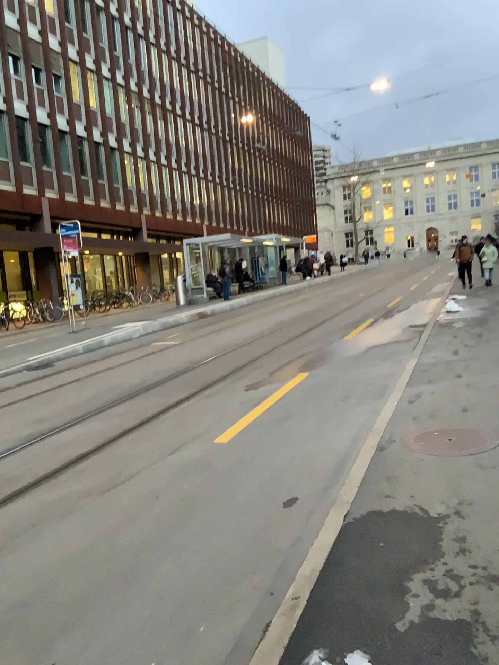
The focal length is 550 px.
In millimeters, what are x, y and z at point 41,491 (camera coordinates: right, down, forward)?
(-1689, 1355, 4527)

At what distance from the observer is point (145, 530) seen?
3.71 meters

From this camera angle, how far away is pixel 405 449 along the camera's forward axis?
4363 mm

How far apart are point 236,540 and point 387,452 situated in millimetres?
1531

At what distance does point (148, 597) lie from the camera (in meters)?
2.92

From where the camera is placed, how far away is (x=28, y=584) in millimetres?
3158

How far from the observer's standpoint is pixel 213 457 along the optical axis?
498 centimetres

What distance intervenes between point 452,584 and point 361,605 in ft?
1.44

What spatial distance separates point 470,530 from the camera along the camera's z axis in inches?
118

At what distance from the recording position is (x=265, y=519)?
3662mm

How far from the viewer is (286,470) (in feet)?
14.6

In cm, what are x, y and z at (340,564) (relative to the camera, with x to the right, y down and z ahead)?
(48, 124, 288)

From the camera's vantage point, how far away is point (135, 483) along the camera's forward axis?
4.56 m

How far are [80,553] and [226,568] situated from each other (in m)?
1.00

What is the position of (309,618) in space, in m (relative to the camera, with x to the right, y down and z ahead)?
(0.27, 1.31, 2.47)
